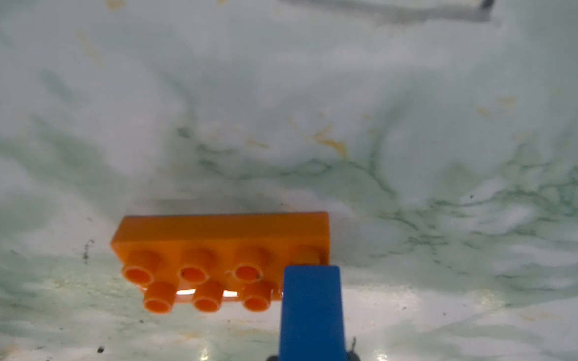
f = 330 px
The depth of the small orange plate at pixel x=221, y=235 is four inches.
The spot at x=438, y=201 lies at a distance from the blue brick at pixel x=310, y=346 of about two inches.
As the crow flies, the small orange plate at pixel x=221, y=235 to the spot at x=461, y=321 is four inches.
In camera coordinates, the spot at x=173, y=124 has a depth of three inches.
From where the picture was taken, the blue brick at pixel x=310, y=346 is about three inches away.
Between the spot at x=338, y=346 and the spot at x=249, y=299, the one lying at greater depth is the spot at x=249, y=299.
